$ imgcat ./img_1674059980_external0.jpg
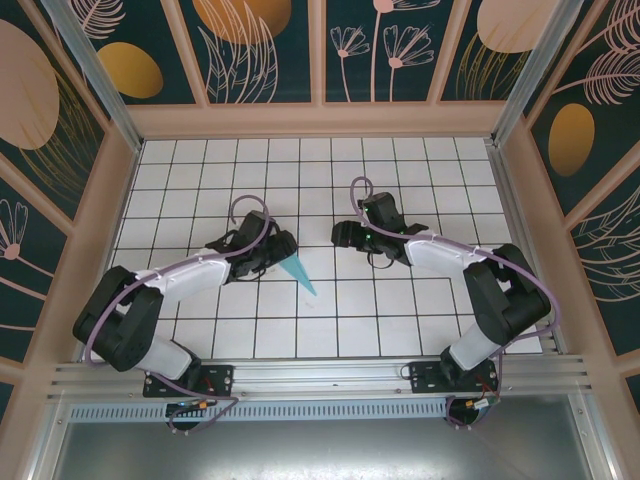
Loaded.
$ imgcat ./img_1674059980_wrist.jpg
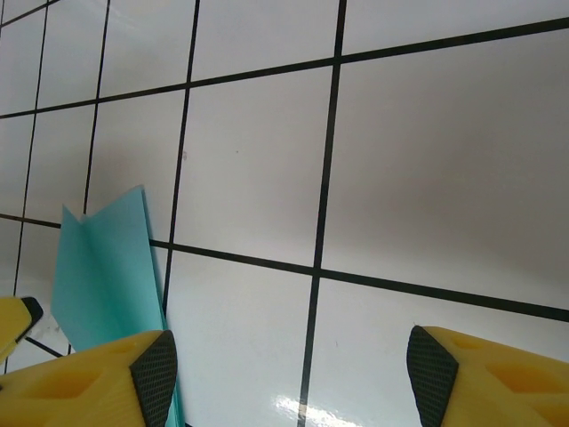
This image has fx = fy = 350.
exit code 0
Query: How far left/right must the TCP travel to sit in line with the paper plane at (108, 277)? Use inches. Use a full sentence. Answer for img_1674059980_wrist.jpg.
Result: In the left-right direction, the paper plane at (108, 277) is displaced from the claw by 5.0 inches to the left.
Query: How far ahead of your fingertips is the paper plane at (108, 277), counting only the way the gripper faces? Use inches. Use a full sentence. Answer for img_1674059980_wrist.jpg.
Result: The paper plane at (108, 277) lies ahead of the gripper tips, along the gripper axis, by 5.2 inches.
